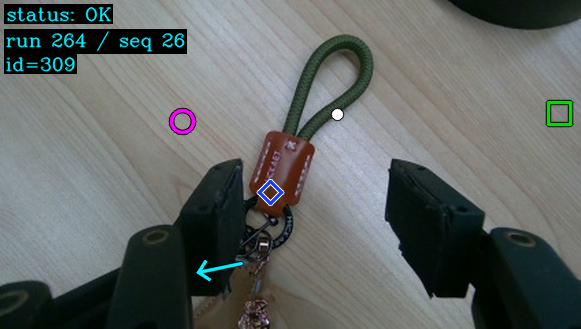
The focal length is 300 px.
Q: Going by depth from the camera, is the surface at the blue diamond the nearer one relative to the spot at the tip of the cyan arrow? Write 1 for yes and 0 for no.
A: 0
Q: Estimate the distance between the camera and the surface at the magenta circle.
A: 157 millimeters
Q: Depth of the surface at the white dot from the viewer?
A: 162 millimeters
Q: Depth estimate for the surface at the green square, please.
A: 170 millimeters
